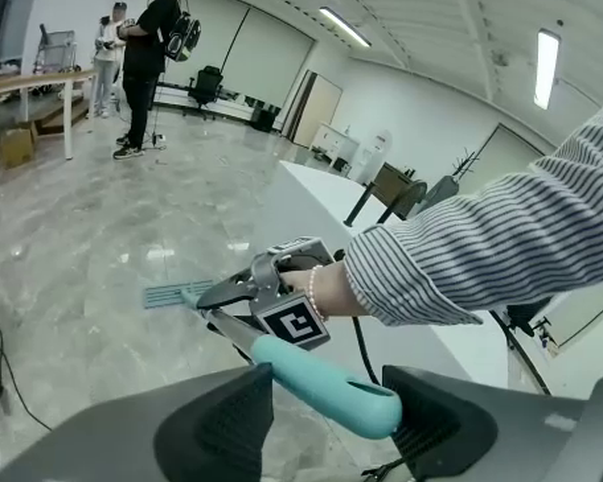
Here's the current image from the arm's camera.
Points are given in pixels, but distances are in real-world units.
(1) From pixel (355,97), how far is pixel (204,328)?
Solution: ~5.31 meters
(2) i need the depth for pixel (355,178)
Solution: ~4.08 meters
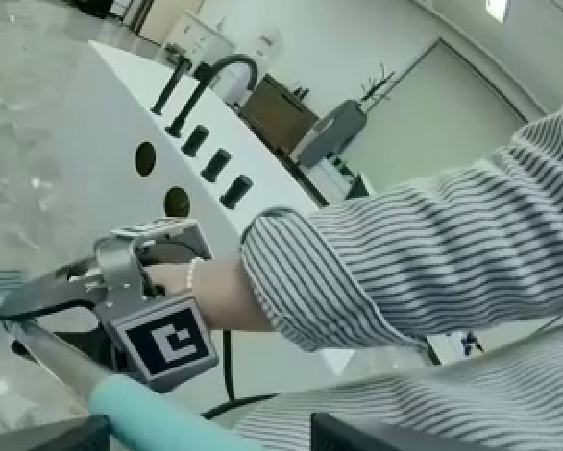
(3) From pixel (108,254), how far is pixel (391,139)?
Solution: ~3.75 meters
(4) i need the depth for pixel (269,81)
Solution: ~3.67 meters
